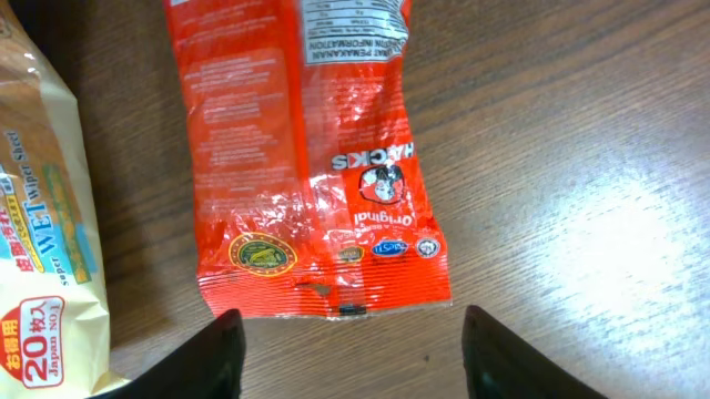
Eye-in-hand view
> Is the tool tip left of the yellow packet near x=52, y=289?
No
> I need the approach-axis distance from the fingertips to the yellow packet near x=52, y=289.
5.3 centimetres forward.
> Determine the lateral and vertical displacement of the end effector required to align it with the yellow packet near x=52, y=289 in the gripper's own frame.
13.3 centimetres left, 3.3 centimetres down.
